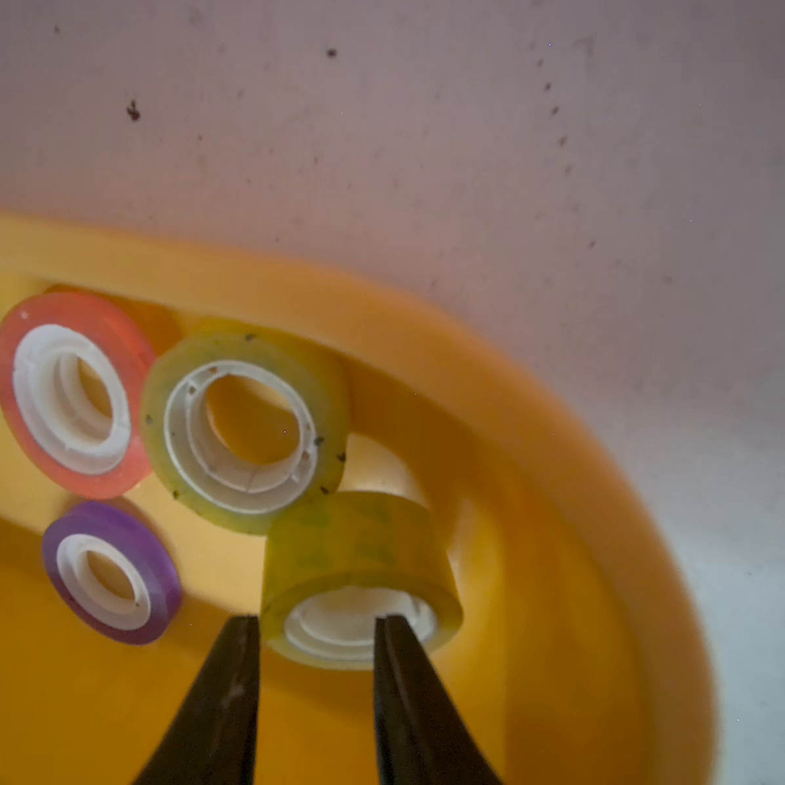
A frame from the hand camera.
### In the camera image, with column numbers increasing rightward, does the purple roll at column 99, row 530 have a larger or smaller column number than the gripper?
smaller

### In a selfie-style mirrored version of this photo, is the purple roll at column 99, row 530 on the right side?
yes

